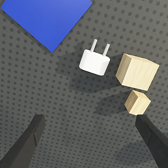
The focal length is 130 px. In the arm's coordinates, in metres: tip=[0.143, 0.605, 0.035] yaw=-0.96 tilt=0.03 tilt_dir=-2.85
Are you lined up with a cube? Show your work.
Cube: at (136, 72)
Where the gripper would land: (87, 82)
Error right in the picture ≈ 0.062 m
Error up in the picture ≈ 0.030 m
Picture right, in the arm's axes = (cos(yaw), sin(yaw)) = (cos(-0.96), sin(-0.96)) = (0.574, -0.819)
Picture up, in the arm's axes = (-sin(yaw), cos(yaw)) = (0.819, 0.574)
Move = error right × picture right + error up × picture up = 0.062 × (0.574, -0.819) + 0.030 × (0.819, 0.574) = (0.060, -0.034) m
Target = tip + move = (0.143, 0.605) + (0.060, -0.034) = (0.203, 0.571) m
Distance to move = √(0.060² + (-0.034)²) = 0.069 m
Lined up (within 0.02 m)? 0.069 ≥ 0.02, so no
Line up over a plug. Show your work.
Plug: at (95, 60)
Where the gripper would land: (87, 82)
Error right in the picture ≈ 0.009 m
Error up in the picture ≈ 0.041 m
Picture right, in the arm's axes = (cos(yaw), sin(yaw)) = (cos(-0.96), sin(-0.96)) = (0.574, -0.819)
Picture up, in the arm's axes = (-sin(yaw), cos(yaw)) = (0.819, 0.574)
Move = error right × picture right + error up × picture up = 0.009 × (0.574, -0.819) + 0.041 × (0.819, 0.574) = (0.039, 0.016) m
Target = tip + move = (0.143, 0.605) + (0.039, 0.016) = (0.182, 0.621) m
Distance to move = √(0.039² + 0.016²) = 0.042 m
Already lined up (within 0.02 m)? 0.042 ≥ 0.02, so no
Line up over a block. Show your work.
Block: at (137, 103)
Where the gripper would land: (87, 82)
Error right in the picture ≈ 0.076 m
Error up in the picture ≈ -0.024 m
Picture right, in the arm's axes = (cos(yaw), sin(yaw)) = (cos(-0.96), sin(-0.96)) = (0.574, -0.819)
Picture up, in the arm's axes = (-sin(yaw), cos(yaw)) = (0.819, 0.574)
Move = error right × picture right + error up × picture up = 0.076 × (0.574, -0.819) + (-0.024) × (0.819, 0.574) = (0.024, -0.076) m
Target = tip + move = (0.143, 0.605) + (0.024, -0.076) = (0.167, 0.529) m
Distance to move = √(0.024² + (-0.076)²) = 0.080 m
Already lined up (within 0.02 m)? 0.080 ≥ 0.02, so no
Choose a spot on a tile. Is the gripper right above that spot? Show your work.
Tile: at (47, 18)
Where the gripper would land: (87, 82)
Error right in the picture ≈ -0.056 m
Error up in the picture ≈ 0.096 m
Picture right, in the arm's axes = (cos(yaw), sin(yaw)) = (cos(-0.96), sin(-0.96)) = (0.574, -0.819)
Picture up, in the arm's axes = (-sin(yaw), cos(yaw)) = (0.819, 0.574)
Move = error right × picture right + error up × picture up = -0.056 × (0.574, -0.819) + 0.096 × (0.819, 0.574) = (0.046, 0.101) m
Target = tip + move = (0.143, 0.605) + (0.046, 0.101) = (0.189, 0.706) m
Distance to move = √(0.046² + 0.101²) = 0.111 m
Lined up (within 0.02 m)? 0.111 ≥ 0.02, so no
